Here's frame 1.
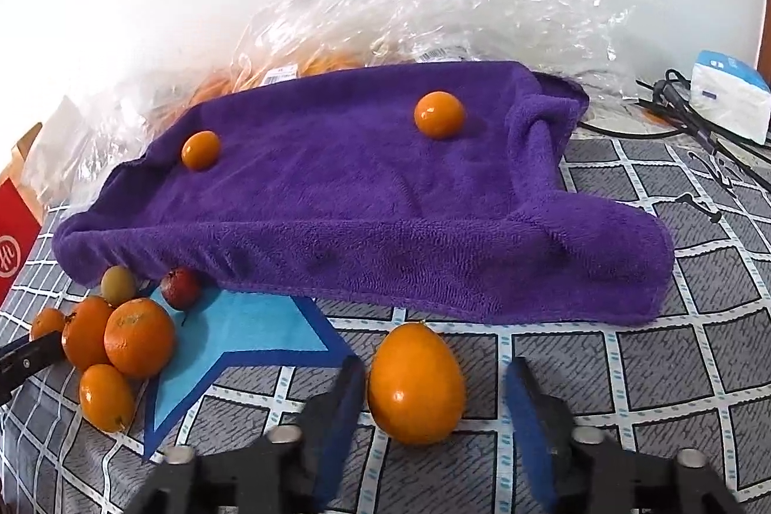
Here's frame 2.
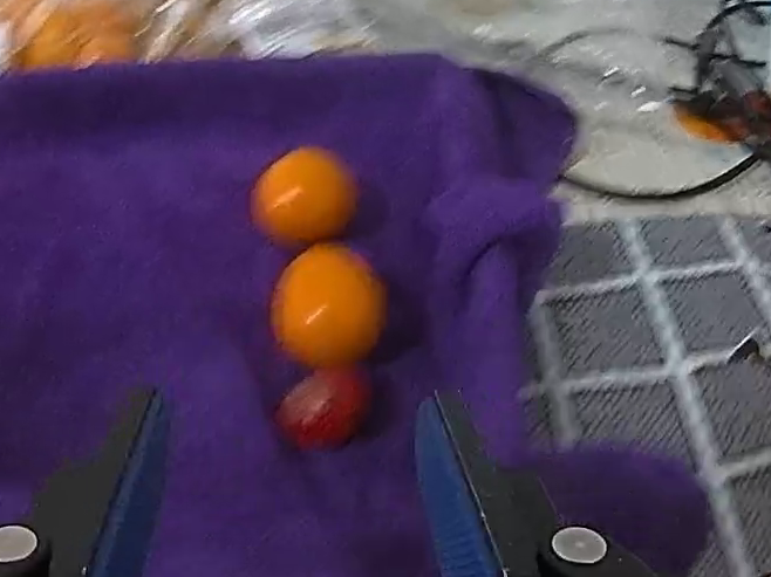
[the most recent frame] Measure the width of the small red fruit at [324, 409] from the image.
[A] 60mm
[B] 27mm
B
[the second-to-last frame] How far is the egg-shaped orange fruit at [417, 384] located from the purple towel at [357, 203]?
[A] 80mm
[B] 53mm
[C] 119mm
C
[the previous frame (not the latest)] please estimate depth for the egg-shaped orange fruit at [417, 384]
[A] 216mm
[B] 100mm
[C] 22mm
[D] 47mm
B
